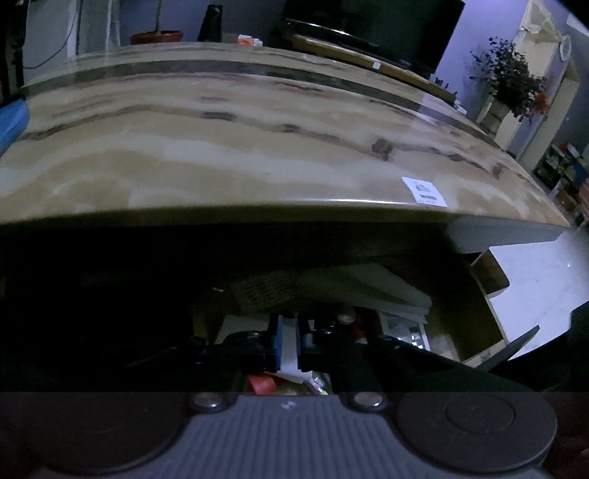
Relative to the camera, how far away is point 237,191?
6.21 inches

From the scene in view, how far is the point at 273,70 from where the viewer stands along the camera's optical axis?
0.39 metres

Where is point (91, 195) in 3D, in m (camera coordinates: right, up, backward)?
(-0.118, 0.035, -0.129)

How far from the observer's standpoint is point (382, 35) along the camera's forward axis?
1.12 meters

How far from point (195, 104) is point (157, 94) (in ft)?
0.19

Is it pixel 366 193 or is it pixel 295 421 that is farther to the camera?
pixel 366 193

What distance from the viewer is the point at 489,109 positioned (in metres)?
1.69

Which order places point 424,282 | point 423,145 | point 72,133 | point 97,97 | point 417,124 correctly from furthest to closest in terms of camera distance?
point 424,282 > point 417,124 > point 423,145 > point 97,97 > point 72,133

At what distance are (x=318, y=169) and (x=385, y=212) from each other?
0.193 ft

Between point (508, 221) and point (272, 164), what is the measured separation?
1.003 feet

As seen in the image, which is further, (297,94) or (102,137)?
(297,94)

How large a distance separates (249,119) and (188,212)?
131 mm

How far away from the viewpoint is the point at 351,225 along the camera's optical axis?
19.5 centimetres

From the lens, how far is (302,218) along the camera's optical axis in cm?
17.5

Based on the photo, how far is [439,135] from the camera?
0.38 m

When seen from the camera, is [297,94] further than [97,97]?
Yes

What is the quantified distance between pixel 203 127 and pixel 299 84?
0.742ft

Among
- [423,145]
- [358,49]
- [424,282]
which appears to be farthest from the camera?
[358,49]

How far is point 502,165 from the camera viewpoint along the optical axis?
0.44 meters

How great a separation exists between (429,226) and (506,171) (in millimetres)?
409

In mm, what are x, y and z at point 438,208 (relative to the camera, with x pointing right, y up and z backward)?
(130, 40, -212)

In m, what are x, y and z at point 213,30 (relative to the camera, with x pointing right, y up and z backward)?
(-0.374, 1.102, -0.974)

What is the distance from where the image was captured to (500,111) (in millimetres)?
1569
